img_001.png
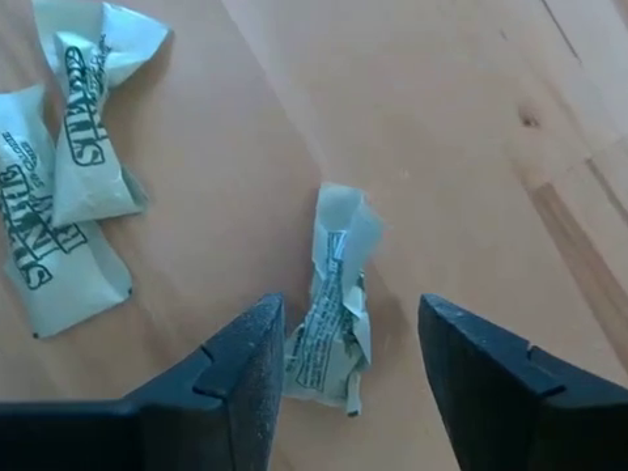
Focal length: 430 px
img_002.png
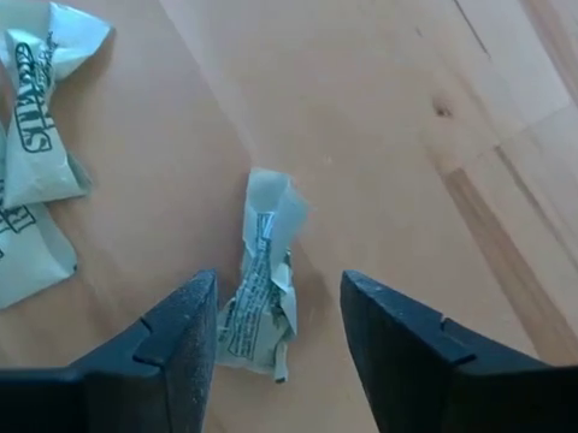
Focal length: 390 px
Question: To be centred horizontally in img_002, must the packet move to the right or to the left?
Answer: right

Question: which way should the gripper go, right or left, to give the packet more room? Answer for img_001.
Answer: right

